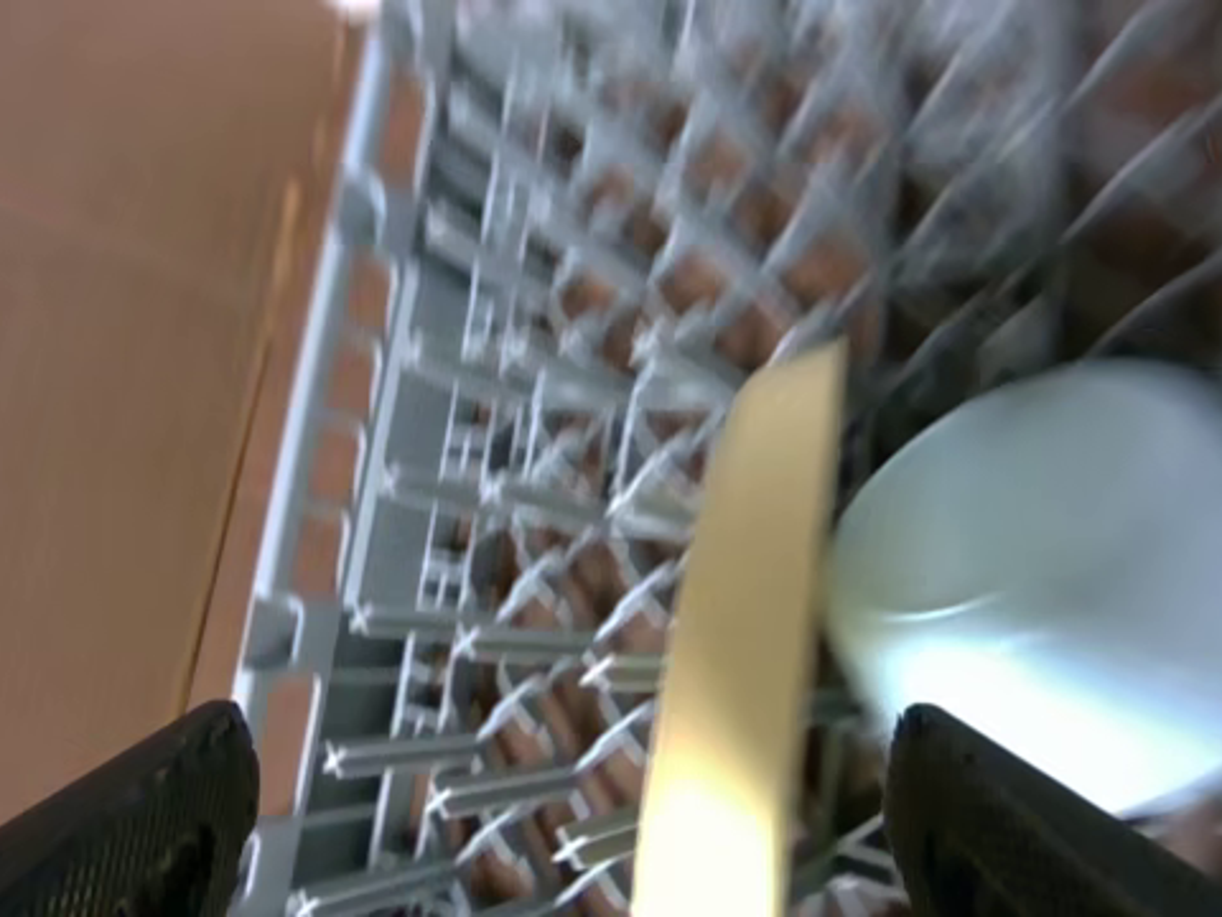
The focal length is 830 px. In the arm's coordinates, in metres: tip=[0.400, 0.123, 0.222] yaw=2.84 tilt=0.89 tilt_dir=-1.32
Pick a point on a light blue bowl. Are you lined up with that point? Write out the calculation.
Light blue bowl: at (1085, 587)
Spot straight below the gripper: (734, 732)
Gap right in the image ≈ 0.054 m
Gap up in the image ≈ 0.028 m
Image right, in the arm's axes = (cos(yaw), sin(yaw)) = (cos(2.84), sin(2.84)) = (-0.955, 0.297)
Image up, in the arm's axes = (-sin(yaw), cos(yaw)) = (-0.297, -0.955)
Move = gap right * image right + gap up * image up = 0.054 * (-0.955, 0.297) + 0.028 * (-0.297, -0.955) = (-0.060, -0.011) m
New position = tip + move = (0.400, 0.123) + (-0.060, -0.011) = (0.340, 0.112) m
Length of the move = sqrt((-0.060)^2 + (-0.011)^2) = 0.061 m
Lined up (within 0.02 m)? 0.061 >= 0.02, so no
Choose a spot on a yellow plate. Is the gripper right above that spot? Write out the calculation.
Yellow plate: at (742, 635)
Spot straight below the gripper: (734, 732)
Gap right in the image ≈ 0.001 m
Gap up in the image ≈ 0.017 m
Image right, in the arm's axes = (cos(yaw), sin(yaw)) = (cos(2.84), sin(2.84)) = (-0.955, 0.297)
Image up, in the arm's axes = (-sin(yaw), cos(yaw)) = (-0.297, -0.955)
Move = gap right * image right + gap up * image up = 0.001 * (-0.955, 0.297) + 0.017 * (-0.297, -0.955) = (-0.006, -0.016) m
New position = tip + move = (0.400, 0.123) + (-0.006, -0.016) = (0.394, 0.107) m
Length of the move = sqrt((-0.006)^2 + (-0.016)^2) = 0.017 m
Lined up (within 0.02 m)? 0.017 < 0.02, so yes
